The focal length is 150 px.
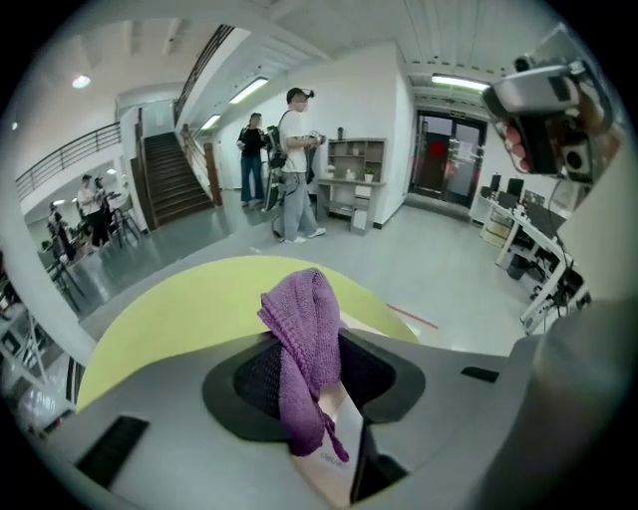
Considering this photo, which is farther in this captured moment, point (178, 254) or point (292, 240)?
point (292, 240)

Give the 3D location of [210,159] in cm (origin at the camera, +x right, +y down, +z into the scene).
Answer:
(-201.2, -184.7, 223.0)

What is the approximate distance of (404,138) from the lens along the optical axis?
74.64 inches

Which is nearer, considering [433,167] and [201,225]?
[201,225]

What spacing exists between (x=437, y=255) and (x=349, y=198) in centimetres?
149.0

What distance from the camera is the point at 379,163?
1722 mm

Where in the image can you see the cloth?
(305,339)

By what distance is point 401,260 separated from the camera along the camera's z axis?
1558mm

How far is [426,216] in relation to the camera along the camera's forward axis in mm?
2828

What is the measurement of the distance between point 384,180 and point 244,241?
1.978 meters

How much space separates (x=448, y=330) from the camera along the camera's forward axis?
834mm

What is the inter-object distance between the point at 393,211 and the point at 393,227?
56.0 centimetres

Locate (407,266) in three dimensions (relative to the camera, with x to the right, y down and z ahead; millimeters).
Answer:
(983, 115, 1464)

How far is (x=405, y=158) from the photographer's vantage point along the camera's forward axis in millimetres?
2329

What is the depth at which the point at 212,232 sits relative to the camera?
1.592 metres

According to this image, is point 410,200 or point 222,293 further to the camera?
point 410,200

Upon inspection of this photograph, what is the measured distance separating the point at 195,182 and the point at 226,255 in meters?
2.742

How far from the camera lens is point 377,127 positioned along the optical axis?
5.045 feet
